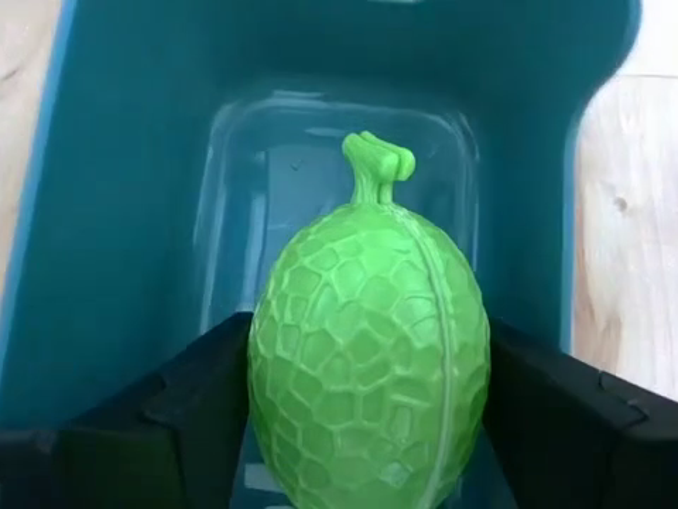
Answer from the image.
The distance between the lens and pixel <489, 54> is 10.9 centimeters.
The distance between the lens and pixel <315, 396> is 7.3 centimeters.
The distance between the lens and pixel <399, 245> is 7.8 centimeters.
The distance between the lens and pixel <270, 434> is 7.9 centimeters.
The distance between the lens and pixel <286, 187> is 12.9 centimeters.
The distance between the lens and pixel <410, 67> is 12.2 centimeters.
